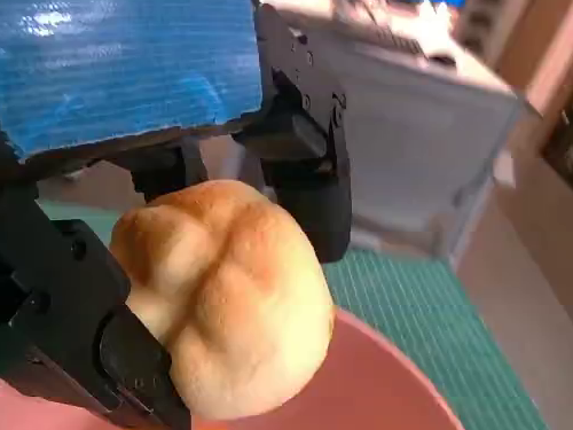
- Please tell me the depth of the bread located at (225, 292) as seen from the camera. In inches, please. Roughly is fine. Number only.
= 4
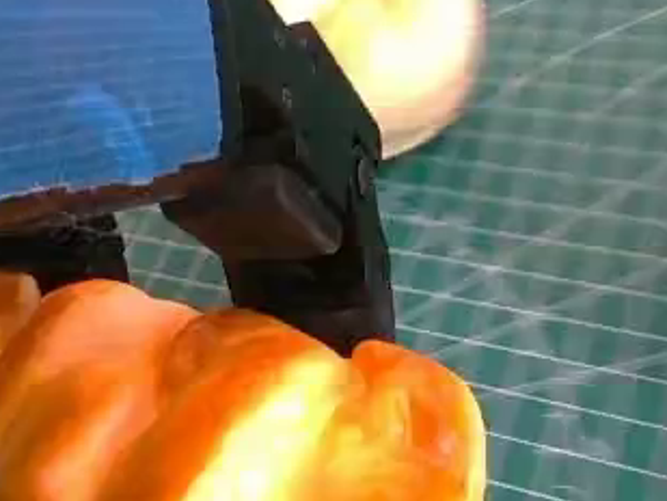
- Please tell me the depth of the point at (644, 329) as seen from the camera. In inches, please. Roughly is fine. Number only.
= 7
